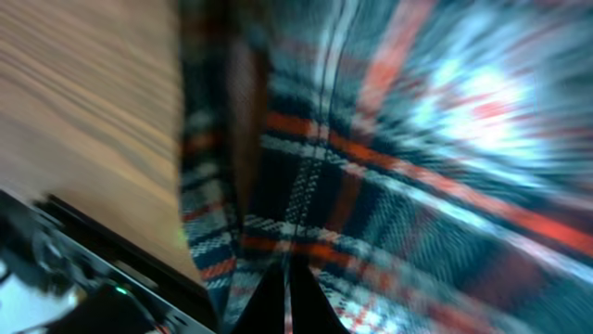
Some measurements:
Prompt: Left/right offset of the plaid cloth at <422, 186> with respect to the end effector?
Response: 5.8cm right.

Prompt: How much up or down, in gripper terms, separates the jaws' aim from the plaid cloth at <422, 186>?
Response: 0.7cm up.

